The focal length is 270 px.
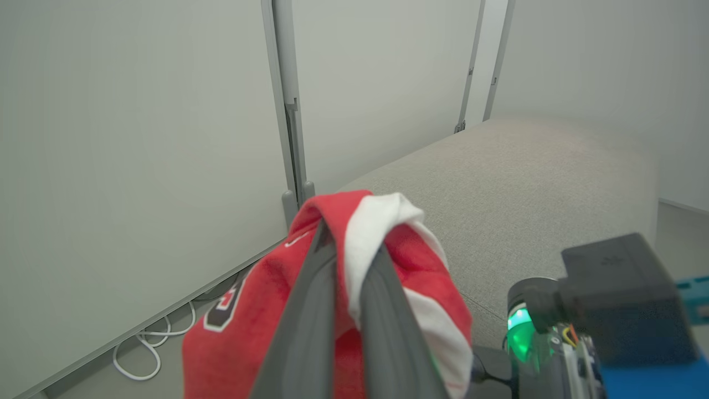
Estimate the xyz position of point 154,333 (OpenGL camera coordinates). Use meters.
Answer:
(-0.507, -0.354, -0.654)

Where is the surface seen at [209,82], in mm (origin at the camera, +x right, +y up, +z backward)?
(-303, 229, -549)

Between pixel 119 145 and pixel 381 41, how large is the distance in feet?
2.485

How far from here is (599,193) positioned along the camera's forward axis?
526mm

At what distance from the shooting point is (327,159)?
881mm

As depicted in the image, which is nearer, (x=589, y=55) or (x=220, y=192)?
(x=220, y=192)

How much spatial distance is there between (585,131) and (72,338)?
147.5 centimetres

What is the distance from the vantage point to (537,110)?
48.99 inches

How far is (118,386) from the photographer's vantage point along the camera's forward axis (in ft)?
1.819

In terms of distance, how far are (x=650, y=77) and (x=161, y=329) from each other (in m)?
1.785

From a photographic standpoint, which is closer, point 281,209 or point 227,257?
point 227,257

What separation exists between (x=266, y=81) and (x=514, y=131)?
0.749m

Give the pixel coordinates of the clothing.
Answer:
[248,293]

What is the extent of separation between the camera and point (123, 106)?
459 millimetres

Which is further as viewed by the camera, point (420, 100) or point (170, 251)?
point (420, 100)

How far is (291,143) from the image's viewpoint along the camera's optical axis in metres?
0.769

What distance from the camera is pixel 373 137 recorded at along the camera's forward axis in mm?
1015

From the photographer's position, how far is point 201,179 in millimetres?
605
